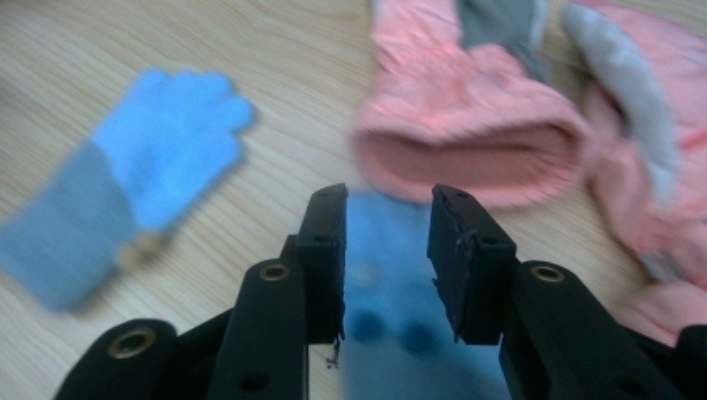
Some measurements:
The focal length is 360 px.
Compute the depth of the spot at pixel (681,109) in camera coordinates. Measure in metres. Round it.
Somewhere near 0.14 metres.
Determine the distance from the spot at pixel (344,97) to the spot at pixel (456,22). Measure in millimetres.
Roughly 69 millimetres.
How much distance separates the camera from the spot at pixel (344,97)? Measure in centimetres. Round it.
I'd say 21 centimetres.
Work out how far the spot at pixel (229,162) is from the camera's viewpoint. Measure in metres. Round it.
Estimated at 0.18 metres.
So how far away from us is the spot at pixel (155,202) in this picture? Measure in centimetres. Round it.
Roughly 17 centimetres.
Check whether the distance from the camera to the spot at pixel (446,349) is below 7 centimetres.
nope
